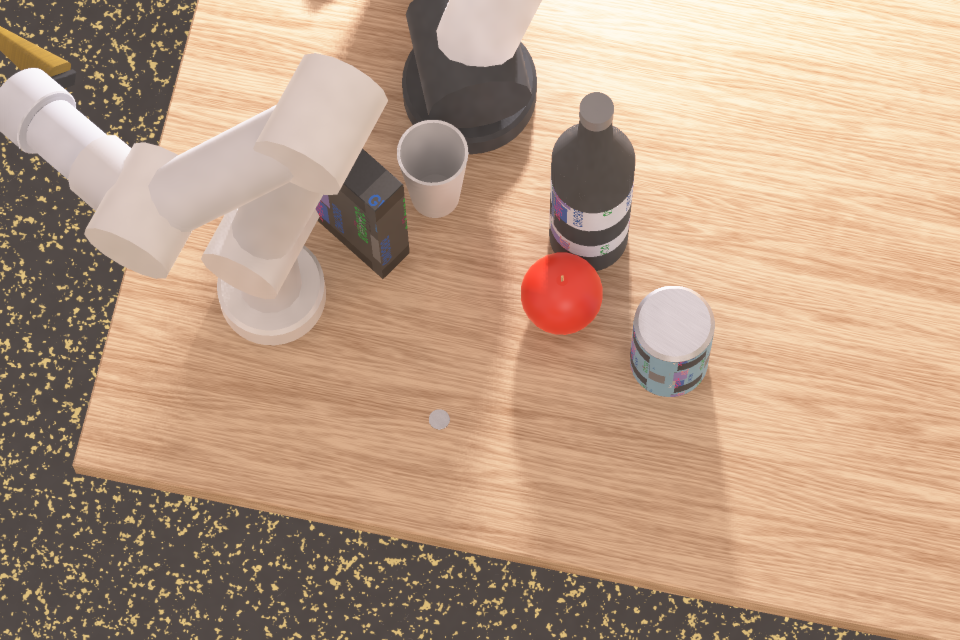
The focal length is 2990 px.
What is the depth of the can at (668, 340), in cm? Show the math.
Physical span ≈ 7.2 cm
Edges: (632, 335), (710, 347)
Apparent span = √((710 - 632)² + (347 - 335)²) = 79 px
Depth = focal length × physical span / apparent span = 2990 × 7.2 / 79 = 272.5 cm
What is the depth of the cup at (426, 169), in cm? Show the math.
Physical span ≈ 6.2 cm
Edges: (400, 169), (465, 169)
Apparent span = 465 - 400 = 65 px
Depth = focal length × physical span / apparent span = 2990 × 6.2 / 65 = 285.2 cm
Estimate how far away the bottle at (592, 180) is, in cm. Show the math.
Physical span ≈ 7.4 cm
Edges: (551, 177), (633, 184)
Apparent span = √((633 - 551)² + (184 - 177)²) = 82 px
Depth = focal length × physical span / apparent span = 2990 × 7.4 / 82 = 269.8 cm
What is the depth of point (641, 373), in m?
2.786
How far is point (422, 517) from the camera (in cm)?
278.0
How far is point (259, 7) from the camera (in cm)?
295.8
